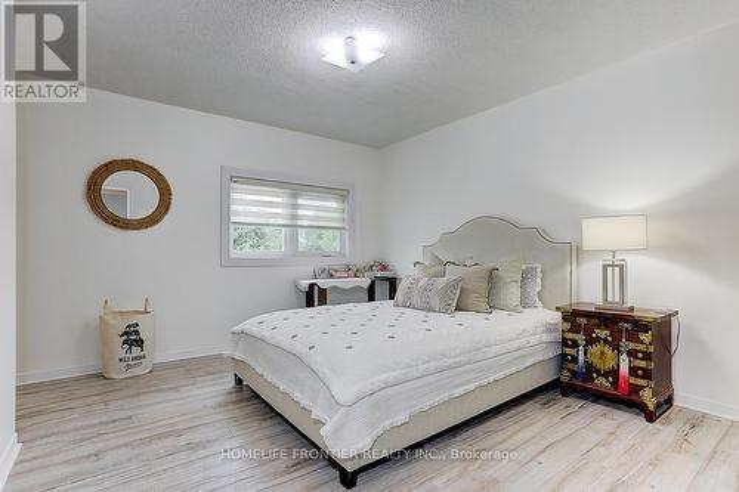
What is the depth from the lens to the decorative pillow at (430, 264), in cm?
369.3
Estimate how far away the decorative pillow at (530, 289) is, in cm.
333.4
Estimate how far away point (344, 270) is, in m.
4.865
